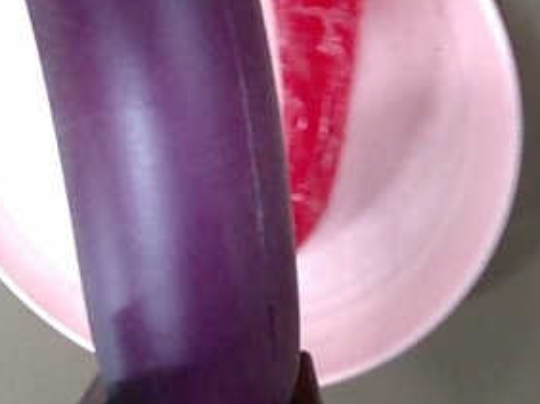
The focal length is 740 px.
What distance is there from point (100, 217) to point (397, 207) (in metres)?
0.158

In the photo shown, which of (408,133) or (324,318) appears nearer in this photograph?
(408,133)

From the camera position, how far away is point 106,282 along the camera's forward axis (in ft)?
0.369

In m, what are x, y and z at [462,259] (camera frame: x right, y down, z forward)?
(0.061, 0.018, 0.243)

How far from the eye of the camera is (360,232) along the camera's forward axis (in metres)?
0.260

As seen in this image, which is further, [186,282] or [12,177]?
[12,177]

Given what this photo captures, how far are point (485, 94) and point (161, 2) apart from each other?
0.486 feet

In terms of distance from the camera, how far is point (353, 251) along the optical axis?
26.3 cm

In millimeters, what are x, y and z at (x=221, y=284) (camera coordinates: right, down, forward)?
(-7, 12, 111)

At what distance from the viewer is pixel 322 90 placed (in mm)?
218

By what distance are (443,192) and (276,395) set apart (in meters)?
0.135

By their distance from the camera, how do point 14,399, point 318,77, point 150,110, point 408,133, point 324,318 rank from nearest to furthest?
1. point 150,110
2. point 318,77
3. point 408,133
4. point 324,318
5. point 14,399

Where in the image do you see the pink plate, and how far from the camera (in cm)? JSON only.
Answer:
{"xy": [441, 198], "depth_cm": 24.3}

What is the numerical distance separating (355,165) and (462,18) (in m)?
0.062

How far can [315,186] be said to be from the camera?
236 mm

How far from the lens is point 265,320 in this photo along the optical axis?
117 mm

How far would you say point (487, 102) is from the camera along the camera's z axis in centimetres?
22.3

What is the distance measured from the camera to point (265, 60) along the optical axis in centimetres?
11.2

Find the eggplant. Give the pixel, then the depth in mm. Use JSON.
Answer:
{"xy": [144, 121], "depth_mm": 101}

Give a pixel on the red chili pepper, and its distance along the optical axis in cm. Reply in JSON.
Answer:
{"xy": [315, 54], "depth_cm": 21.3}
